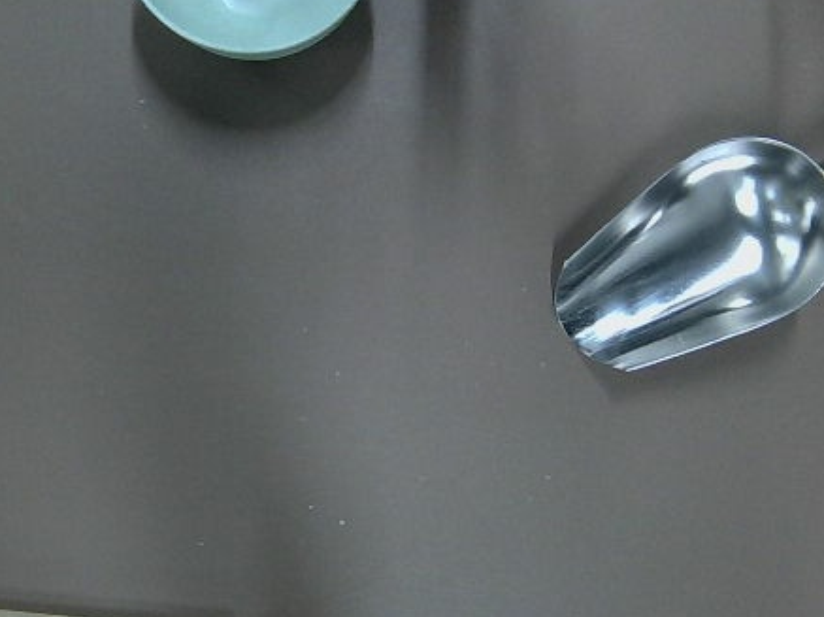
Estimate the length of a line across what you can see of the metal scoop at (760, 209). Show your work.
Physical size ~ 9.4 cm
Opposite edges: (726, 139), (806, 300)
Size in the image = sqrt((806 - 726)**2 + (300 - 139)**2) = 180 px
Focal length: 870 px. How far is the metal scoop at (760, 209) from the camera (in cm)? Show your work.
Depth = focal length * physical size / size in the image = 870 * 9.4 / 180 = 45.4 cm
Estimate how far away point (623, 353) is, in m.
0.48
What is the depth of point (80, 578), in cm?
48.6
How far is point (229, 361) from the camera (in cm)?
48.9
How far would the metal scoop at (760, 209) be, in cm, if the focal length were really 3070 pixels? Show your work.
Depth = focal length * physical size / size in the image = 3070 * 9.4 / 180 = 160.3 cm
